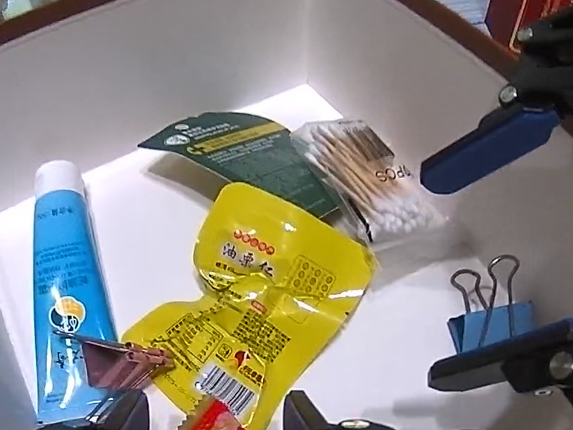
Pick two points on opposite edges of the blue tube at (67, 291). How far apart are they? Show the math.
Physical span ≈ 3.8 cm
Endpoints: (32, 292), (106, 290)
Span in pixels = sqrt((106 - 32)^2 + (292 - 290)^2) = 74 px
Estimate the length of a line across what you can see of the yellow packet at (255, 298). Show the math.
Physical span ≈ 10.7 cm
Endpoints: (179, 411), (312, 215)
Span in pixels = sqrt((312 - 179)^2 + (411 - 215)^2) = 237 px
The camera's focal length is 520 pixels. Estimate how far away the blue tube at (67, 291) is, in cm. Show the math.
Depth = focal length * physical span / span in pixels = 520 * 3.8 / 74 = 26.7 cm
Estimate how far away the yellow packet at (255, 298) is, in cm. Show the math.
Depth = focal length * physical span / span in pixels = 520 * 10.7 / 237 = 23.5 cm
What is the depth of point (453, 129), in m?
0.233
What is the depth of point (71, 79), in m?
0.252
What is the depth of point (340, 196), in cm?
25.1
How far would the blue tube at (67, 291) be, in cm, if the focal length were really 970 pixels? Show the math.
Depth = focal length * physical span / span in pixels = 970 * 3.8 / 74 = 49.8 cm
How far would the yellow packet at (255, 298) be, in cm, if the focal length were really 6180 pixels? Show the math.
Depth = focal length * physical span / span in pixels = 6180 * 10.7 / 237 = 279.0 cm
